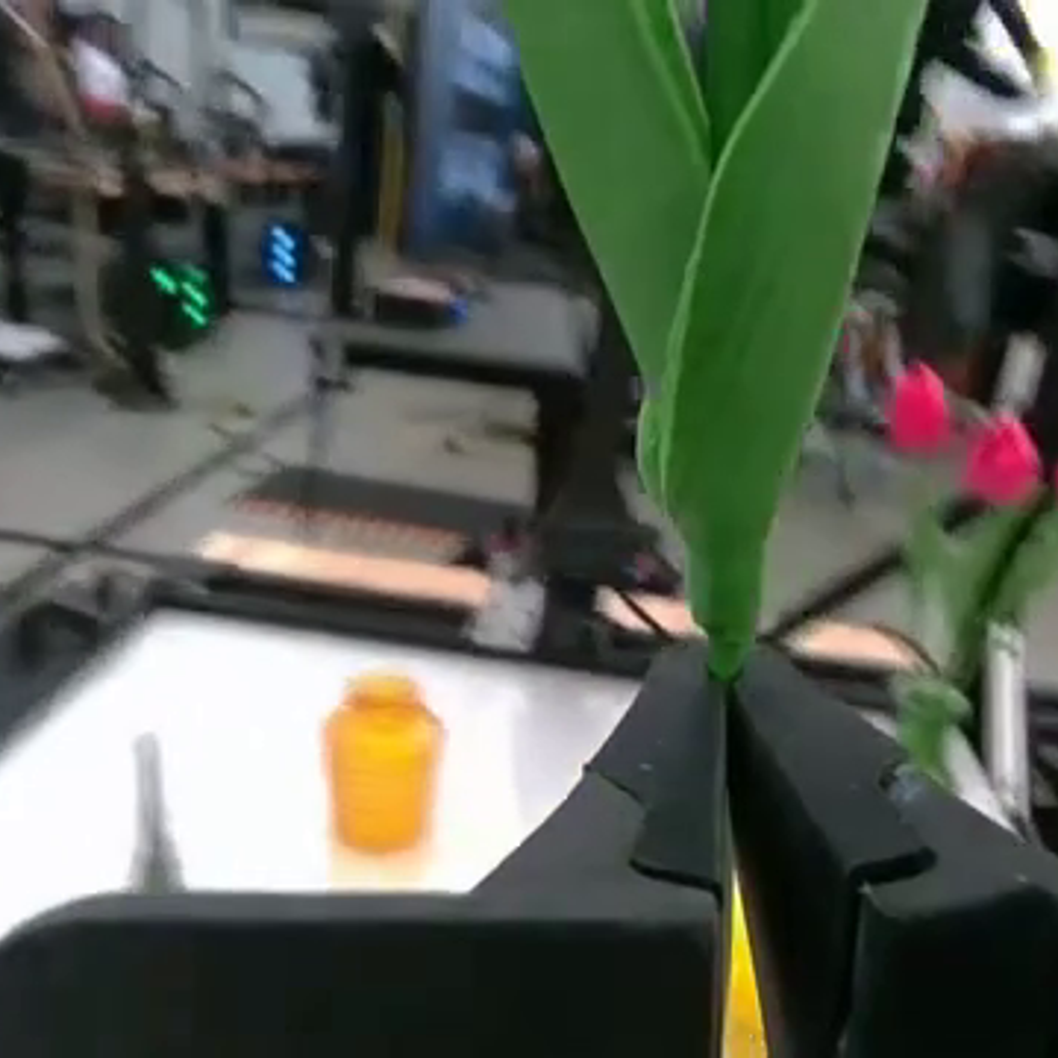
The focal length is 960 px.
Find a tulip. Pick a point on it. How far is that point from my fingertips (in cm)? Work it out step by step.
Where the fingertips would meet: at (710, 705), depth ≈ 11.0 cm
Tulip: at (1003, 459), depth ≈ 47.0 cm
Ahead = object depth − fingertip depth = 47.0 − 11.0 = 36.0 cm
Right of the fingertips ≈ 17.9 cm
Down from the fingertips ≈ -5.8 cm
Straight-line distance = √(ahead² + right² + down²) = √(36.0² + 17.9² + (-5.8)²) = 40.6 cm
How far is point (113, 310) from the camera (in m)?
4.498
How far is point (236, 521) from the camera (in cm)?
322.8
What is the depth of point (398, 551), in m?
3.187
